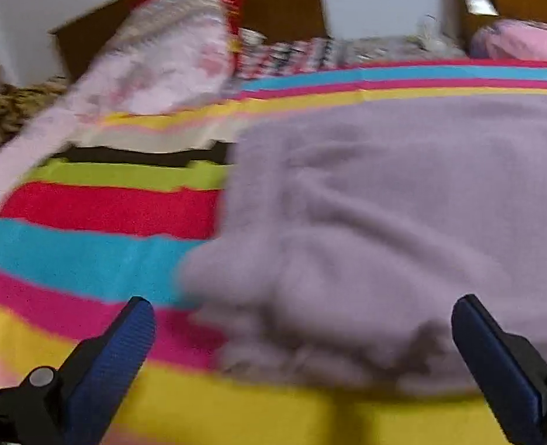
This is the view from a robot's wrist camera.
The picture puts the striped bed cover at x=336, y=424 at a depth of 14.7 cm.
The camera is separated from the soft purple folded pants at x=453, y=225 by 16.6 cm.
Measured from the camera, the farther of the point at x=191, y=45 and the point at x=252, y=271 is the point at x=191, y=45.
